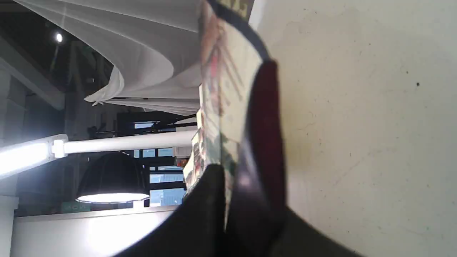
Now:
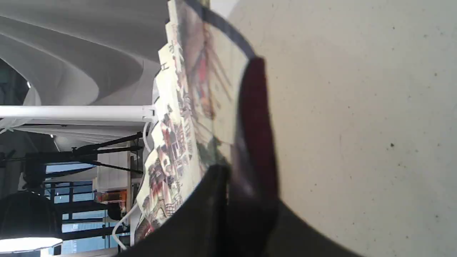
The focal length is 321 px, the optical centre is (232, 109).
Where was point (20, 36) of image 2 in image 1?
[102, 22]
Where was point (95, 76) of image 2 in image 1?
[169, 55]
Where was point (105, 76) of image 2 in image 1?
[178, 54]
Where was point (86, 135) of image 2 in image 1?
[165, 106]
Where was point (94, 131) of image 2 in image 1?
[171, 103]
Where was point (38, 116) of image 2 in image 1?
[112, 149]
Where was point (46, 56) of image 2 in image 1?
[125, 39]
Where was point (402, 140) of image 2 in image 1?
out of view
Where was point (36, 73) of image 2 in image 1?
[118, 55]
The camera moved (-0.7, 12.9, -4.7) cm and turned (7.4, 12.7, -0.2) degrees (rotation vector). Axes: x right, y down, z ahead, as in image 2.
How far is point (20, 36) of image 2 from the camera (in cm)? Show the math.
Match in image 1: (102, 22)
Lens distortion: small
Corrected for the turn = (102, 22) rotated by (-7.4, -12.7, 0.2) degrees = (15, 57)
Disparity in y = 57 - 36 = 21 px
Pixels from centre = 57 - 109 = -52 px
Depth = (focal length * move down - pixels from centre * move ahead) / disparity = (321 * 12.9 - (-52) * (-4.7)) / 21 = (4140.9 - 244.4) / 21 = 3896.5 / 21 = 185.5 cm
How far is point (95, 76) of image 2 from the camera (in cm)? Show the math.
Match in image 1: (169, 55)
Lens distortion: small
Corrected for the turn = (169, 55) rotated by (-7.4, -12.7, 0.2) degrees = (92, 94)
Disparity in y = 94 - 76 = 18 px
Pixels from centre = 94 - 109 = -15 px
Depth = (focal length * move down - pixels from centre * move ahead) / disparity = (321 * 12.9 - (-15) * (-4.7)) / 18 = (4140.9 - 70.5) / 18 = 4070.4 / 18 = 226.1 cm
